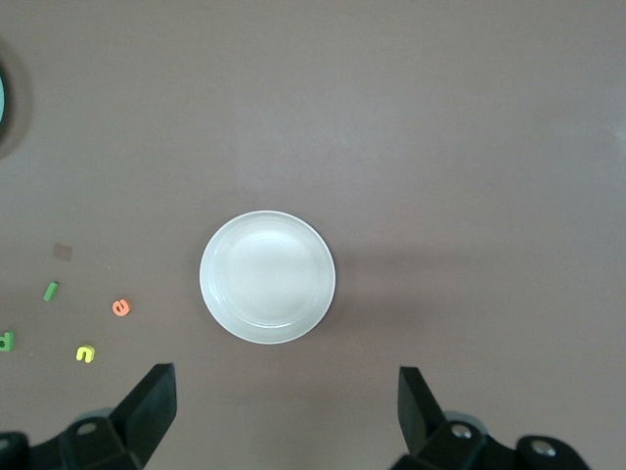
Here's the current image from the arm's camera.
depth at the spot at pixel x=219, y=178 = 56 centimeters
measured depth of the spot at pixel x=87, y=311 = 60 centimeters
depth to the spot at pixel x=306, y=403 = 60 centimeters
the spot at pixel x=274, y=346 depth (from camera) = 59 centimeters
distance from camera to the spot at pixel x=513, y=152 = 54 centimeters
